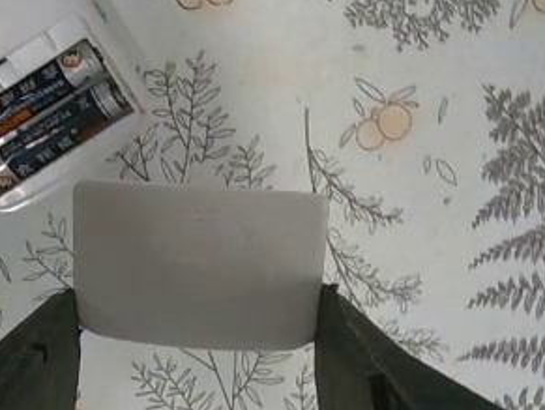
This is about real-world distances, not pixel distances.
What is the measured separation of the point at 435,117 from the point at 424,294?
2.11 inches

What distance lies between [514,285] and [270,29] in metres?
0.107

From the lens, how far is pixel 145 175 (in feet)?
0.666

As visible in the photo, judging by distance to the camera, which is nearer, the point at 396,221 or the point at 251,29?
the point at 251,29

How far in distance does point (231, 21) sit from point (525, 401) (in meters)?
0.151

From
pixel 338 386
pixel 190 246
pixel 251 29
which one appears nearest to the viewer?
pixel 338 386

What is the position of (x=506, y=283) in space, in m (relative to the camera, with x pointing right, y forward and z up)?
(0.070, 0.228, -0.024)

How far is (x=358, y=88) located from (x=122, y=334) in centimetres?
9.9

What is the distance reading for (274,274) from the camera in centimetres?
14.3

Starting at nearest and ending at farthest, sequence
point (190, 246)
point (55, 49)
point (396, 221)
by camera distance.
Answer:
1. point (190, 246)
2. point (55, 49)
3. point (396, 221)

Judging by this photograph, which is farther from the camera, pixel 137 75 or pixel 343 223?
pixel 343 223

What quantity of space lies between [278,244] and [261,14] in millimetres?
81

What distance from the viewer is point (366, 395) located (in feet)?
0.318

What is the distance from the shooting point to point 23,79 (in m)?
0.177

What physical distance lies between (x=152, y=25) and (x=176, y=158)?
0.119 feet

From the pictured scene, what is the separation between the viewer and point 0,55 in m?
0.173

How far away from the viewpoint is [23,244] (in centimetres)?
20.3

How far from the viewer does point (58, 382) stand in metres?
0.112

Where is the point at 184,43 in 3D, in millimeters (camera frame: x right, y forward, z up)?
(-24, 196, 43)

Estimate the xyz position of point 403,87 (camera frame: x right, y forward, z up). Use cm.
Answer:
(3.6, 20.8, 3.3)

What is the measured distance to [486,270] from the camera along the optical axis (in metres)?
0.226

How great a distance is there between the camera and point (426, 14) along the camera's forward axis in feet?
0.668

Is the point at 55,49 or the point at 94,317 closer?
the point at 94,317
